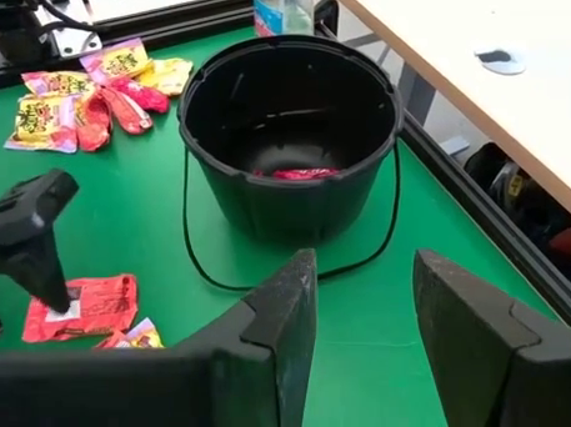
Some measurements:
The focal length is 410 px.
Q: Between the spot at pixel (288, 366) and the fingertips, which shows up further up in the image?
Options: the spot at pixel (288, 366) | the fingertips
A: the fingertips
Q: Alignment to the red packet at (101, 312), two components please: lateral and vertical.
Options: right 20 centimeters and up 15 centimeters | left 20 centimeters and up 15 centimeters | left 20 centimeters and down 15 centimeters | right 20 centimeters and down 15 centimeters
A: left 20 centimeters and down 15 centimeters
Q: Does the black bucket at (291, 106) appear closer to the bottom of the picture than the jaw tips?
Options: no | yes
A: no
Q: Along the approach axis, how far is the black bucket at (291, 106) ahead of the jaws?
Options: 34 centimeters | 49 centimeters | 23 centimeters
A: 34 centimeters
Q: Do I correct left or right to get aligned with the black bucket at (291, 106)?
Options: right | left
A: left
